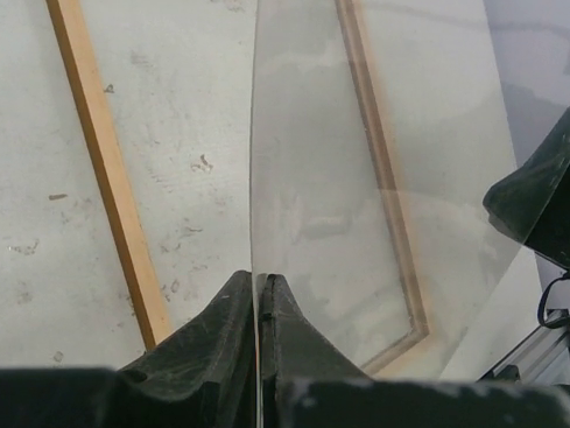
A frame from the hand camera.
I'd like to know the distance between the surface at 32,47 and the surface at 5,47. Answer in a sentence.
A straight line from the surface at 32,47 to the surface at 5,47 would be 17 mm long.
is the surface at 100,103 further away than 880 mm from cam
No.
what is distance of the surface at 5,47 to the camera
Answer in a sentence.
The distance from the camera to the surface at 5,47 is 340 mm.
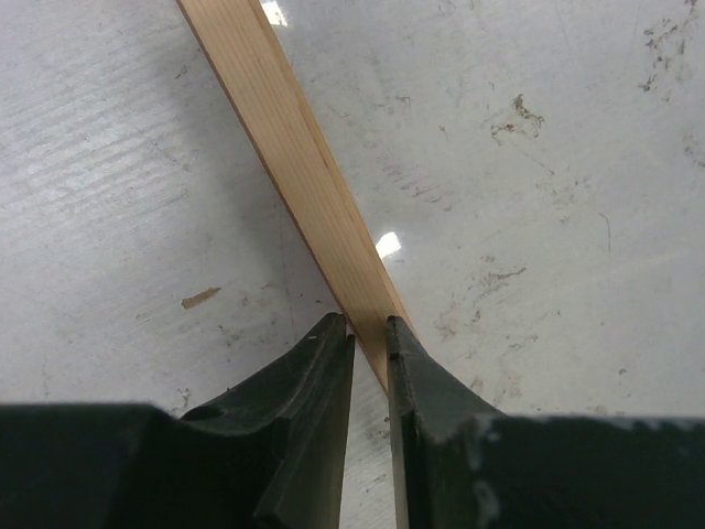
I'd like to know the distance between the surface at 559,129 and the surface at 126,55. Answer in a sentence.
A straight line from the surface at 559,129 to the surface at 126,55 would be 142 mm long.
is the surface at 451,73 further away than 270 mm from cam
No.
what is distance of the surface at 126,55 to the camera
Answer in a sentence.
The distance from the camera to the surface at 126,55 is 132 mm.
